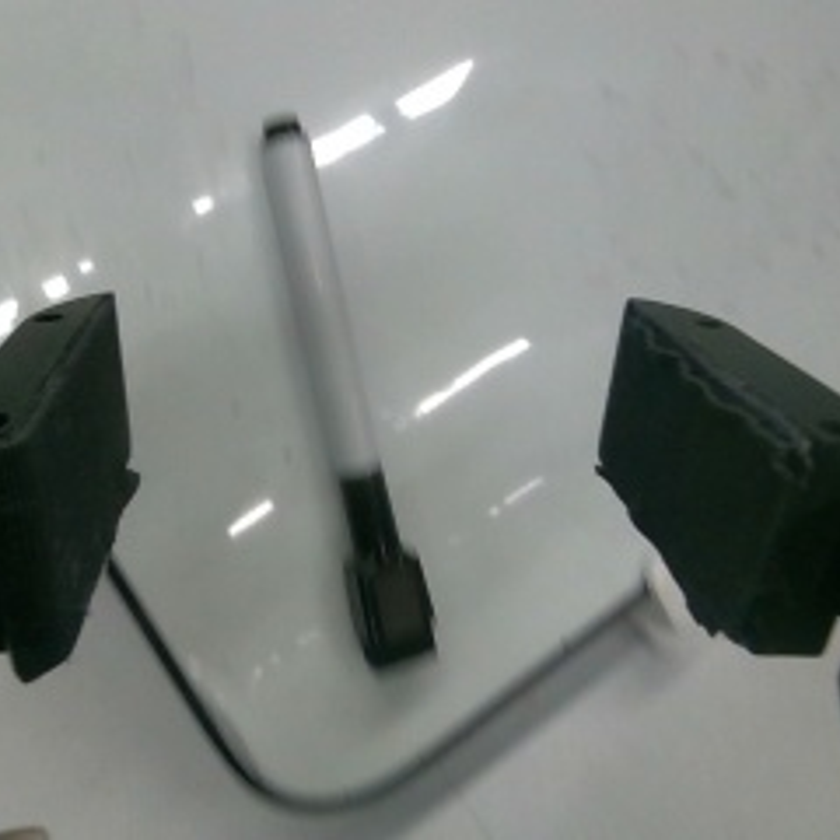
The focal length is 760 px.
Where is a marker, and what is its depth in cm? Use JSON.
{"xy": [390, 607], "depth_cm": 16.2}
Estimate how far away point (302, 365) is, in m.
0.167
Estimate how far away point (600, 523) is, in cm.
19.2
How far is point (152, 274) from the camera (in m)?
0.156
